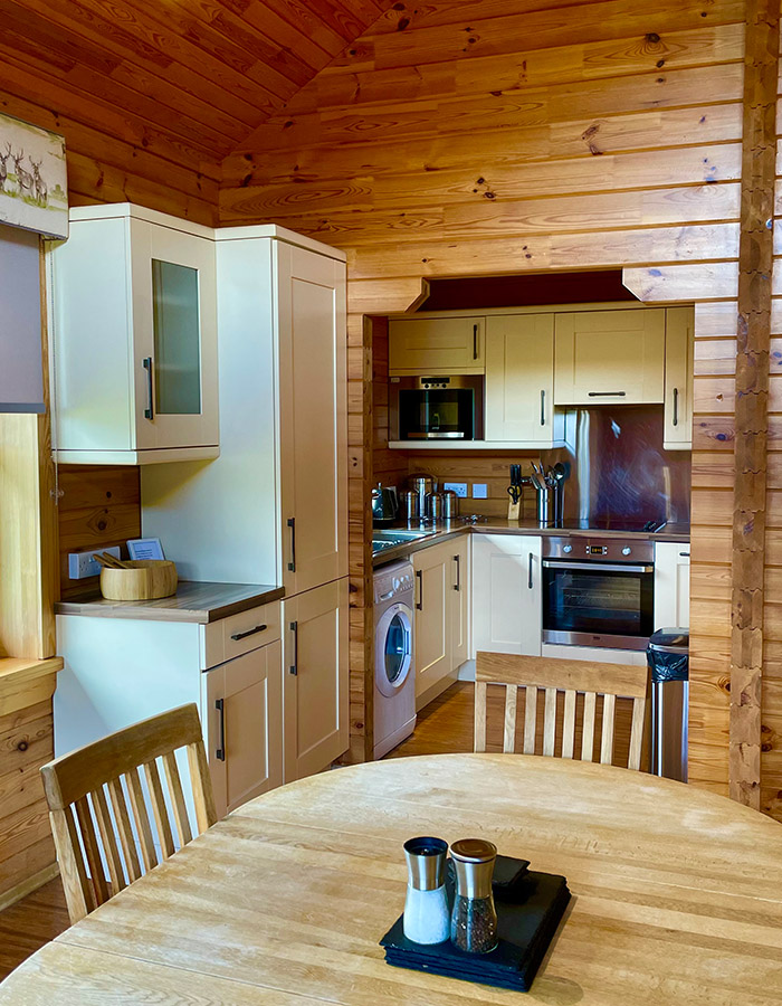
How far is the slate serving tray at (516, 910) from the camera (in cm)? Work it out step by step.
Edge pixels: (383, 936), (555, 936)
Actual span ≈ 23.1 cm
Apparent span = 555 − 383 = 172 px
Focal length ≈ 960 px
Depth = focal length × actual span / apparent span = 960 × 23.1 / 172 = 128.9 cm
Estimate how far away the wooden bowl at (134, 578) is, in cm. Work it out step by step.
Edge pixels: (99, 583), (177, 578)
Actual span ≈ 26.1 cm
Apparent span = √((177 − 99)² + (583 − 578)²) = 78 px
Depth = focal length × actual span / apparent span = 960 × 26.1 / 78 = 321.2 cm
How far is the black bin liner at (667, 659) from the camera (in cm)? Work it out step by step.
Edge pixels: (667, 628), (667, 682)
Actual span ≈ 20.4 cm
Apparent span = 682 − 628 = 54 px
Depth = focal length × actual span / apparent span = 960 × 20.4 / 54 = 362.7 cm
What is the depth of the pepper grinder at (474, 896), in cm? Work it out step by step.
Edge pixels: (474, 838), (473, 953)
Actual span ≈ 15.2 cm
Apparent span = √((474 − 473)² + (953 − 838)²) = 115 px
Depth = focal length × actual span / apparent span = 960 × 15.2 / 115 = 126.9 cm
